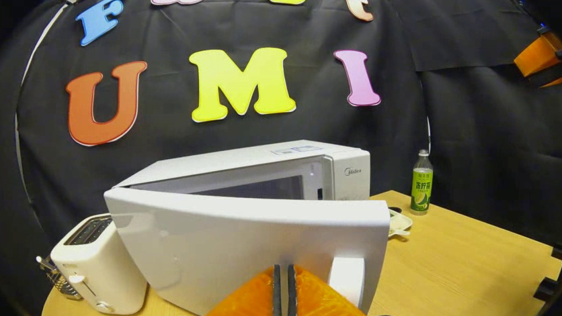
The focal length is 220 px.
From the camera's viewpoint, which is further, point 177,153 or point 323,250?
point 177,153

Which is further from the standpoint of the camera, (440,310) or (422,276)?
(422,276)

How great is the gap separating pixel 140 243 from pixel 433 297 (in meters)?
0.444

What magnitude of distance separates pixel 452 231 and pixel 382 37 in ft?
3.345

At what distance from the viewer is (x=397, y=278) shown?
285 mm

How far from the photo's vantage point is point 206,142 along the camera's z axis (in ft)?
2.099

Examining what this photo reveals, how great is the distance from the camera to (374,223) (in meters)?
0.117

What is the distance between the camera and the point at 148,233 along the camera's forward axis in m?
0.185

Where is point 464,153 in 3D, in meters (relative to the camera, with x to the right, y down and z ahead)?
(0.822, -0.050, 0.706)

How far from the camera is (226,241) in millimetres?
150

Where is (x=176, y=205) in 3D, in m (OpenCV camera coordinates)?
(-0.089, 0.044, 0.163)

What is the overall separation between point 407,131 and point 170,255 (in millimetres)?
1034

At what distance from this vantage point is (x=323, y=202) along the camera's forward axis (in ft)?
0.473

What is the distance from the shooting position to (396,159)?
87.2 cm

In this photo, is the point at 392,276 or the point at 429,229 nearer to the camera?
the point at 392,276

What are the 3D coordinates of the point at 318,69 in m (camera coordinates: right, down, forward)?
(0.144, -0.398, 0.769)

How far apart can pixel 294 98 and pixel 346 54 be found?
0.343 metres

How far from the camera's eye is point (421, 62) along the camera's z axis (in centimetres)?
83.0

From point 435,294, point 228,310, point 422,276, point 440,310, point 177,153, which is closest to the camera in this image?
point 228,310

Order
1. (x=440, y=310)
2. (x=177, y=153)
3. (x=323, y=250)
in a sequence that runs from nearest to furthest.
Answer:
(x=323, y=250) → (x=440, y=310) → (x=177, y=153)

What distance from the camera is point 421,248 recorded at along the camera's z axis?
364mm

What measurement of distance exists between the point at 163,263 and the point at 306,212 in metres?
0.195

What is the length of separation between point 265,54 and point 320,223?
747 millimetres
